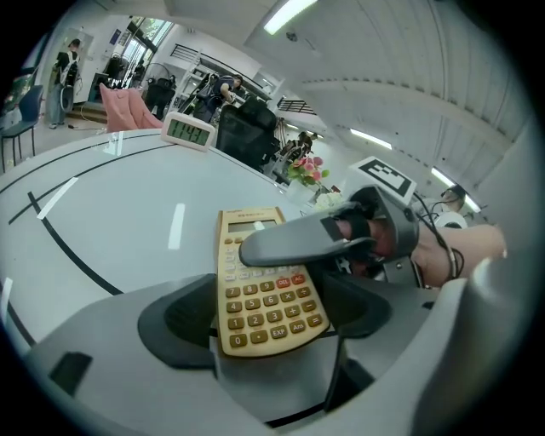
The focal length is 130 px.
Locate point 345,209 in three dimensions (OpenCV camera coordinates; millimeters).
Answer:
(66, -5, 104)

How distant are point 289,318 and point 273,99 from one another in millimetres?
3919

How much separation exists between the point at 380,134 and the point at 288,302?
425.6cm

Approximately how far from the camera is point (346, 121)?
296.7cm

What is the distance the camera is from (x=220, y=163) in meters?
0.336

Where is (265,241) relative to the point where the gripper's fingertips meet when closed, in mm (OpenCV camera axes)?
(-12, -33, -13)

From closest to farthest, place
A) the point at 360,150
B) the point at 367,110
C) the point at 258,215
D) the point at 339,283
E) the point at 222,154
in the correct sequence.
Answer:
the point at 339,283 → the point at 258,215 → the point at 222,154 → the point at 367,110 → the point at 360,150

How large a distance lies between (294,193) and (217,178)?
0.751 feet

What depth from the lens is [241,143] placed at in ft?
2.906

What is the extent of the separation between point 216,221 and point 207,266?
6.6cm

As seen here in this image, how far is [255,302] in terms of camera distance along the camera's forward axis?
0.074m

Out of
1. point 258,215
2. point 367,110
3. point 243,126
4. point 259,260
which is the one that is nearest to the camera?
point 259,260

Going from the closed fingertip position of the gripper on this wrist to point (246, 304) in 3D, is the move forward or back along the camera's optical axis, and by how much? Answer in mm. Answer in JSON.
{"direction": "back", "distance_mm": 37}

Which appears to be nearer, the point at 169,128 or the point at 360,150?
the point at 169,128

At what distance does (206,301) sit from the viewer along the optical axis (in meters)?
0.062

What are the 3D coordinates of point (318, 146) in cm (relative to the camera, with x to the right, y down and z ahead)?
(195.7, -285.1, 481.1)

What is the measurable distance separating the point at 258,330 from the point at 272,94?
394.4 centimetres

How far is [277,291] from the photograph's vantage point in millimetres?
81

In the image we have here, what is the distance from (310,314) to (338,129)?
5.133 meters

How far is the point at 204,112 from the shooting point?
1.381m

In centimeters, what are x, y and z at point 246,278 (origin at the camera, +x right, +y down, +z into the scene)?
(-1.8, 4.6, 8.7)

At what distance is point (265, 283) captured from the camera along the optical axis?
0.277 feet

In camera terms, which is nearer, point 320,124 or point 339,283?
point 339,283

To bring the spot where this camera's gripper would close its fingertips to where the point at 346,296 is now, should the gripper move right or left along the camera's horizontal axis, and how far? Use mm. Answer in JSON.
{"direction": "right", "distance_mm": 31}

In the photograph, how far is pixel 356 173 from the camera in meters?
0.125

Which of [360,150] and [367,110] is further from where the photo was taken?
[360,150]

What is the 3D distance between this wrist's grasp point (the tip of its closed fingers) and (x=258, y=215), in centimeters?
6.8
